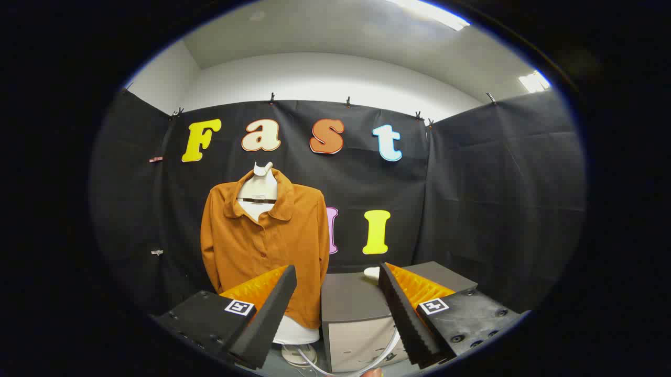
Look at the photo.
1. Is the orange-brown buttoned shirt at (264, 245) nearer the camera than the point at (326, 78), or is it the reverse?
the orange-brown buttoned shirt at (264, 245)
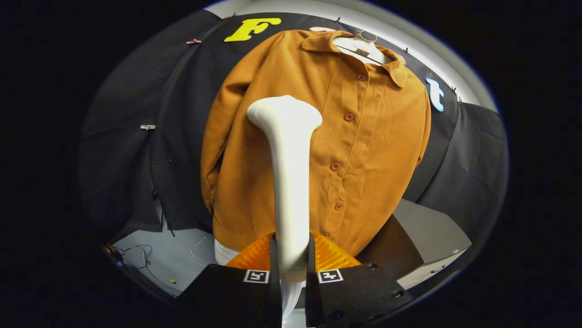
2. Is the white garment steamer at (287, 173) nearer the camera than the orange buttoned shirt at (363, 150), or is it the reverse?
the white garment steamer
